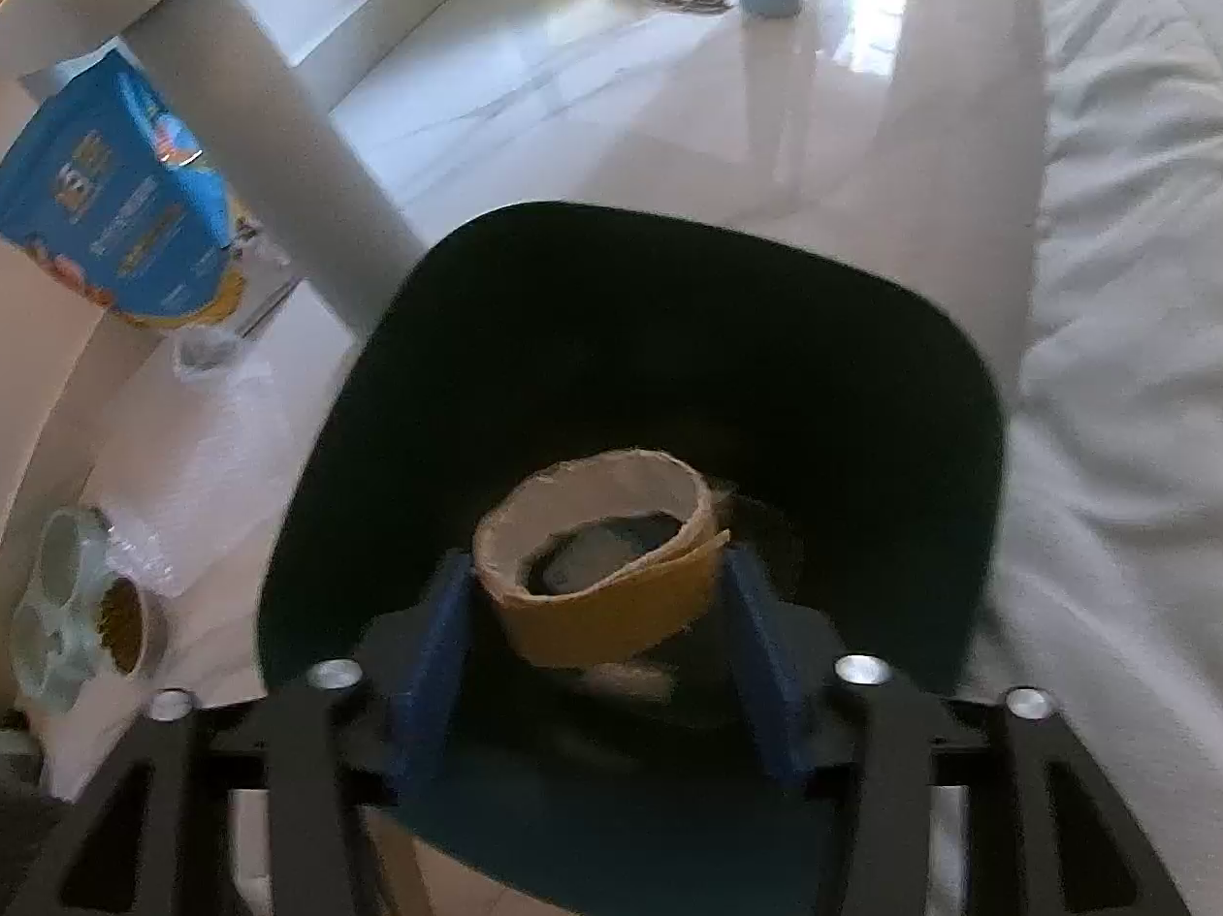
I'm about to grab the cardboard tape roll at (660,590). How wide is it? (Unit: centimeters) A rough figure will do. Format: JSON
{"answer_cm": 5}
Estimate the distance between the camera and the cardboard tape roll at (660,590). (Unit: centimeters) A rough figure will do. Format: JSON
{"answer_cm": 10}
